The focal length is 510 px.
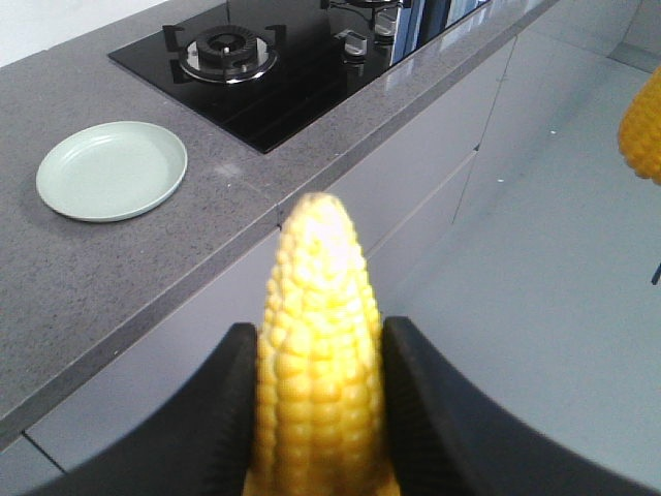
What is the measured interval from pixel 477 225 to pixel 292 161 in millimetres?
1227

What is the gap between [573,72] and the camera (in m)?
1.91

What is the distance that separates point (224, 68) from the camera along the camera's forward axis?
2.916 ft

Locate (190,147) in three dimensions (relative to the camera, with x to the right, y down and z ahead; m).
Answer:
(-0.194, -0.121, 0.781)

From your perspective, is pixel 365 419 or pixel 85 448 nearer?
pixel 365 419

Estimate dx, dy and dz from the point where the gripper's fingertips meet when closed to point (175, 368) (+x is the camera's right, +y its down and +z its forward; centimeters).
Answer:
(-20.2, 17.0, 60.5)

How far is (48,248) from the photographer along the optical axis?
2.105ft

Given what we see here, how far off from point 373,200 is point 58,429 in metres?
0.64

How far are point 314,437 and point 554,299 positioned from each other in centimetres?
173.1

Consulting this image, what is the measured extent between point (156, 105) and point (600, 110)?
2205mm

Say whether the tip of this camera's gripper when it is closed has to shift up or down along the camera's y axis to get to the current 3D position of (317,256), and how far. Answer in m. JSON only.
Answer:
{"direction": "up", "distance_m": 0.024}

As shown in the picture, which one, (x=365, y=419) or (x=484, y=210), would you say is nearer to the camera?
(x=365, y=419)

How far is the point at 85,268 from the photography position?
62.4 centimetres

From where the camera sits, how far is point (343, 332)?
10.4 centimetres

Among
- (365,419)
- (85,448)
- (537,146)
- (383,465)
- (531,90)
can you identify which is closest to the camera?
(365,419)

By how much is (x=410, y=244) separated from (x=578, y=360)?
62.0 cm

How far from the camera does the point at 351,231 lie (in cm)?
11.7

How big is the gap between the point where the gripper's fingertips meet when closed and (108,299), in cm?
53.7

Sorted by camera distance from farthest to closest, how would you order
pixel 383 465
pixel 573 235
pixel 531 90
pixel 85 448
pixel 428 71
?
pixel 573 235, pixel 531 90, pixel 428 71, pixel 85 448, pixel 383 465

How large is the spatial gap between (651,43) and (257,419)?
291.1 centimetres

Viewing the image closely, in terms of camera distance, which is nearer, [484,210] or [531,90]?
[531,90]

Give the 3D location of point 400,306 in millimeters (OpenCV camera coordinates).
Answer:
(257, 248, 1593)

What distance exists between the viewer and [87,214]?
0.66m

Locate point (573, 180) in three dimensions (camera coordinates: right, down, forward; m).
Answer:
(1.008, -0.183, 2.027)

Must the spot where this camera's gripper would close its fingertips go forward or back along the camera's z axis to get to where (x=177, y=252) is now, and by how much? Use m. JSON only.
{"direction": "forward", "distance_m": 0.525}

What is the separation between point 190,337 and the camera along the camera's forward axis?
71.3cm

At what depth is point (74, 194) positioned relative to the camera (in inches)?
27.28
